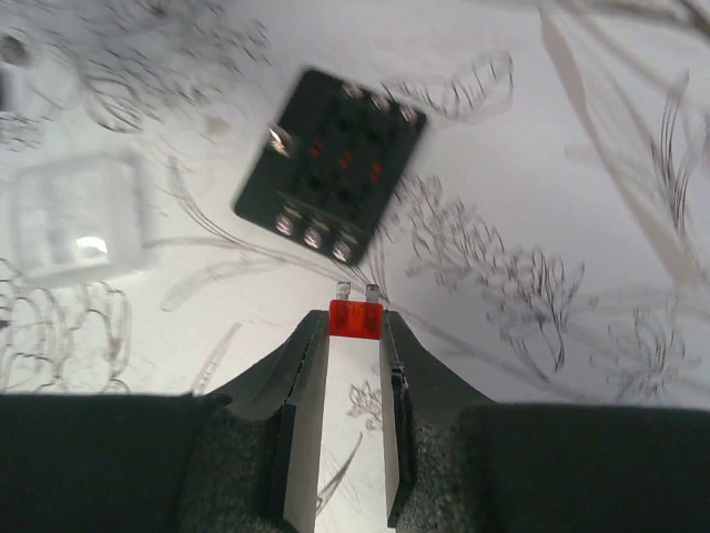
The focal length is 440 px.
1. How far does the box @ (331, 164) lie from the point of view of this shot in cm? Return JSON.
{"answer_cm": 19.9}
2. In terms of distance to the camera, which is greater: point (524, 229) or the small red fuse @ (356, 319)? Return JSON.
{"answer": "point (524, 229)"}
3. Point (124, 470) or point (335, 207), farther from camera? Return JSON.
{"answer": "point (335, 207)"}
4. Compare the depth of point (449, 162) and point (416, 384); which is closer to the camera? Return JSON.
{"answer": "point (416, 384)"}
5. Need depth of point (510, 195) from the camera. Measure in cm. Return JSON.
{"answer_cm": 21.2}
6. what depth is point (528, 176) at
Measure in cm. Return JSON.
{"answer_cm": 21.2}
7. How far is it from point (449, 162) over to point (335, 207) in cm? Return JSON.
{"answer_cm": 6.4}
